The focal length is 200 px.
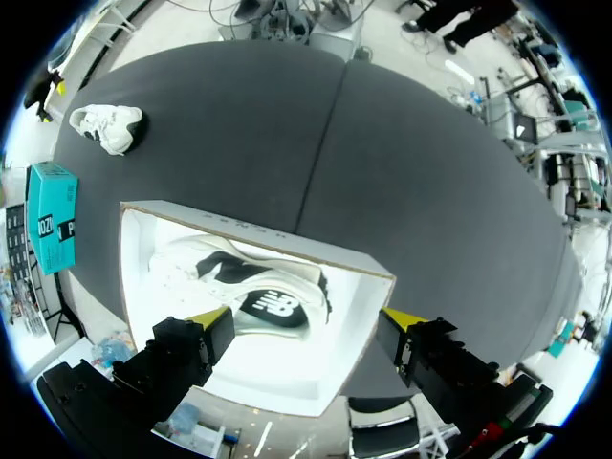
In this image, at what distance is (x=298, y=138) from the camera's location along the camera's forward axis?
280 mm

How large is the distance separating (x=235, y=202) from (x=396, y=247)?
0.864 feet

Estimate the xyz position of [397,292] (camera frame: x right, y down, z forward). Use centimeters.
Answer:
(15.7, 10.0, 31.6)

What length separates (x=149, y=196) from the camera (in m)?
0.289

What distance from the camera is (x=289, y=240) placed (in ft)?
0.844

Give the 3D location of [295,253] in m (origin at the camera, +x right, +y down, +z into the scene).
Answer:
(-0.012, 0.020, 0.207)

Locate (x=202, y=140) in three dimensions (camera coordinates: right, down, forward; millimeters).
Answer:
(-175, -158, 278)

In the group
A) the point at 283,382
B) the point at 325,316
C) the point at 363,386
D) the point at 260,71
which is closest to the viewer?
the point at 325,316

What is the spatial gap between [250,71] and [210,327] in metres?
0.382

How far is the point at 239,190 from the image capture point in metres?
0.291

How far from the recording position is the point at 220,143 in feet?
0.917

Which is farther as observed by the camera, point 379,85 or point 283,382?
point 283,382

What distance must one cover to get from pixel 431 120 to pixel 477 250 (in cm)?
27.5

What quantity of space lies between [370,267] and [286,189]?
0.161 m

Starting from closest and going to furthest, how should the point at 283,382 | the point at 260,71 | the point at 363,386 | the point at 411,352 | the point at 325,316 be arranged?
1. the point at 411,352
2. the point at 325,316
3. the point at 260,71
4. the point at 283,382
5. the point at 363,386

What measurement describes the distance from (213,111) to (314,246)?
28.0cm

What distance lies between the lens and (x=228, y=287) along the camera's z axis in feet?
0.699

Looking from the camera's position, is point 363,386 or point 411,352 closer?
point 411,352

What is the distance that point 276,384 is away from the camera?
0.312 metres

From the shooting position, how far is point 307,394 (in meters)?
0.301

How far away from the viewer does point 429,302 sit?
321 mm

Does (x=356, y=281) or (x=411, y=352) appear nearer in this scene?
(x=411, y=352)

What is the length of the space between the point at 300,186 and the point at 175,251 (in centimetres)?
21.0
